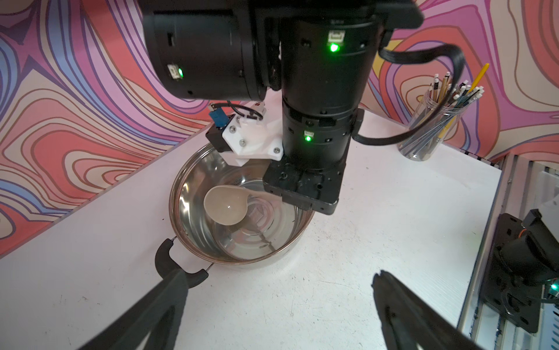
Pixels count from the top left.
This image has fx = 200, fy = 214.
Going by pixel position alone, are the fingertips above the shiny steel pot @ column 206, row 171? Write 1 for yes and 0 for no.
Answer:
0.
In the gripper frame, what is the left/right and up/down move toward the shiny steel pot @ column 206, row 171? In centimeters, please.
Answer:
You'd move 15.2 centimeters left and 9.4 centimeters down.
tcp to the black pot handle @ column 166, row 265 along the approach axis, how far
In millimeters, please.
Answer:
Close to 120 millimeters.
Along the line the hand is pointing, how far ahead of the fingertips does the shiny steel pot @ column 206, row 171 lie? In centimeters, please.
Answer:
Roughly 29.8 centimeters.
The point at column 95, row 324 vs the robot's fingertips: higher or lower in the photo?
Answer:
The point at column 95, row 324 is lower in the photo.
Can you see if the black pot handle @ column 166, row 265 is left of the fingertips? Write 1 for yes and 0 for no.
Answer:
1
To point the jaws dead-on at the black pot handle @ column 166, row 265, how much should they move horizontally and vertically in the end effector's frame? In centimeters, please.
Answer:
You'd move 15.5 centimeters left and 13.7 centimeters down.
